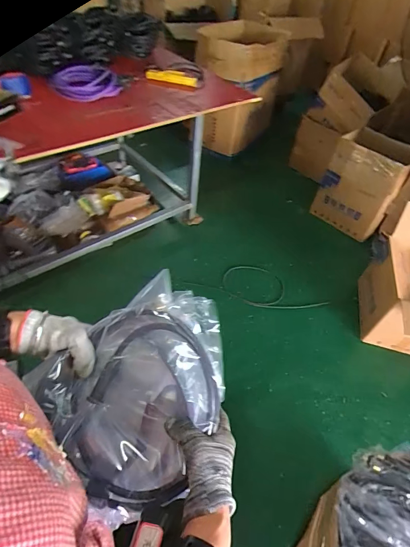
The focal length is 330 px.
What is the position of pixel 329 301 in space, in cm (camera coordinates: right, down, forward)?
(65.4, 14.8, 172.1)

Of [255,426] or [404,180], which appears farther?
[404,180]

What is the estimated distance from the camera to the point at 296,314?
5.361ft

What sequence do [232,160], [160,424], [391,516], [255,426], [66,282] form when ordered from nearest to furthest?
[160,424], [391,516], [255,426], [66,282], [232,160]

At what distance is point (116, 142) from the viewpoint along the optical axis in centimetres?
208.4

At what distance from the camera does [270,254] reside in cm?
193.4

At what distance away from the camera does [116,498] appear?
0.380m

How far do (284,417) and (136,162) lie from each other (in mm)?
1661

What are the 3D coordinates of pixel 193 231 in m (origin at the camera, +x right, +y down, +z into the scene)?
(-0.065, -0.244, 1.909)

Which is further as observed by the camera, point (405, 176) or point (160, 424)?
point (405, 176)

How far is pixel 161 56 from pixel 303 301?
56.99 inches

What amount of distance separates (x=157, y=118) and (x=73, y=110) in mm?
382

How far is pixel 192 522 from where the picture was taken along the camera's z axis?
0.322 metres

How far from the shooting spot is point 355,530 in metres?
0.658

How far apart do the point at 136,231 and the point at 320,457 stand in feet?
4.509

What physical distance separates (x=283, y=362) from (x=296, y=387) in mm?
114

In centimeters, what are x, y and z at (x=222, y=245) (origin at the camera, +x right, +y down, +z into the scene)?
(10.1, -15.5, 183.5)

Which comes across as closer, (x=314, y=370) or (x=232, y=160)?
(x=314, y=370)

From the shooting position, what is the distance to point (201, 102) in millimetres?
1332

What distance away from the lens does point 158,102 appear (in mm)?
1371

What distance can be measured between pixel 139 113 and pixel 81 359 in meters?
1.138

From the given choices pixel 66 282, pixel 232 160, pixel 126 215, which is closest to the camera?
pixel 66 282

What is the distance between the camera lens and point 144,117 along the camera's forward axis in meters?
1.254
